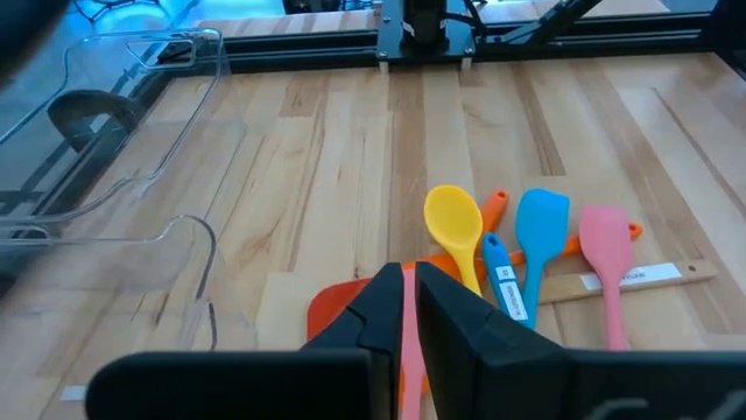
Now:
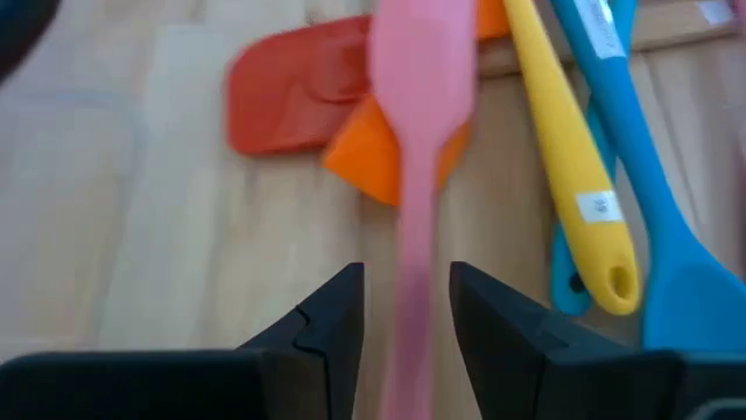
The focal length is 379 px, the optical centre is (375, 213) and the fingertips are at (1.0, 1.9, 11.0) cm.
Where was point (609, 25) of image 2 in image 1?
[517, 299]
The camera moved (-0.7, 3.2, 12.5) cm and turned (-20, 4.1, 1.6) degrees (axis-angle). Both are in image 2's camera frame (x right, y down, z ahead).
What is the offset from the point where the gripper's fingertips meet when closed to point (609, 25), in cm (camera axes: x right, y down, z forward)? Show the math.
Match in image 1: (517, 299)
Lens distortion: small
Without the rotation = (517, 299) rotated by (20, -4.1, -1.6) degrees = (485, 161)
Shift in y = 161 − 25 = 136 px
Pixels from centre = 161 − 213 = -52 px
Depth = (focal length × move down − pixels from centre × move ahead) ÷ shift = (379 × 3.2 − (-52) × 12.5) ÷ 136 = (1212.8 − (-650)) ÷ 136 = 1862.8 ÷ 136 = 13.7 cm
Right of the camera ≈ 8.6 cm
Down from the camera ≈ -6.9 cm
Offset = (right, down, depth) − fingertips = (8.6, -6.9, 13.7) − (1.0, 1.9, 11.0) = (7.6, -8.8, 2.7) cm
Between the fingers? no
